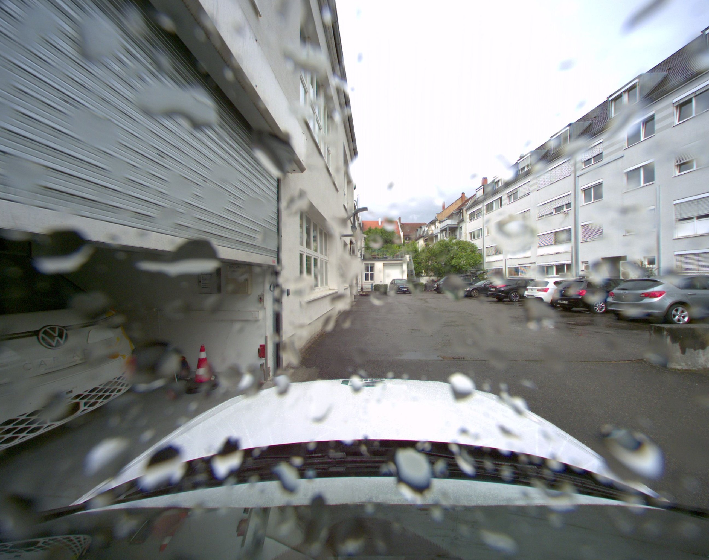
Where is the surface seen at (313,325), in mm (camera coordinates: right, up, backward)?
(-1091, -1106, -6300)

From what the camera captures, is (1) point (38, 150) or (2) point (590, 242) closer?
(1) point (38, 150)

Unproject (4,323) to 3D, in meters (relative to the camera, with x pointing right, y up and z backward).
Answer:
(-2.84, -0.36, -2.12)

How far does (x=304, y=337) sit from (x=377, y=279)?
28071mm

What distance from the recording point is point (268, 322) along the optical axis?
4.00 metres

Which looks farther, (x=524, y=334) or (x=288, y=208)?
(x=524, y=334)

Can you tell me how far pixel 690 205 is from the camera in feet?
50.8

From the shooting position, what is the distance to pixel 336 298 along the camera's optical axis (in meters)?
9.53

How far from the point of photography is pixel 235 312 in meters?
3.94

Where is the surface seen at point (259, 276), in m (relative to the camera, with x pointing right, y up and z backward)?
(-1.49, 0.03, -3.98)

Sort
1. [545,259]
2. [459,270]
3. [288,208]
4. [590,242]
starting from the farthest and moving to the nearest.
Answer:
[459,270] → [545,259] → [590,242] → [288,208]

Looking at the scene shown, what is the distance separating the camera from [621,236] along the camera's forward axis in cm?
1930

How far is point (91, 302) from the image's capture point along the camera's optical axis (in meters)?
3.54

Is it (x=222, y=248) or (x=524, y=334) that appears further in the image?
(x=524, y=334)

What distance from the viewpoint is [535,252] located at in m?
28.3

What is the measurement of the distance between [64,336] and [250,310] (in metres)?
1.86

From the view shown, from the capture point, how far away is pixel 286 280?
4.33 metres

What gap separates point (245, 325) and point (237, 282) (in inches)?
25.8

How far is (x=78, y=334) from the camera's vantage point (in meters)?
2.55

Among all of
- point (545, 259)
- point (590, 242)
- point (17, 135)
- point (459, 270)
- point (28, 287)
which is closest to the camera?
point (17, 135)

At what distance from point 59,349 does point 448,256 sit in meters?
39.4

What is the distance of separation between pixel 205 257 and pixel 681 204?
25.0 meters

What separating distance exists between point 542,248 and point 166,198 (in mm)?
32718
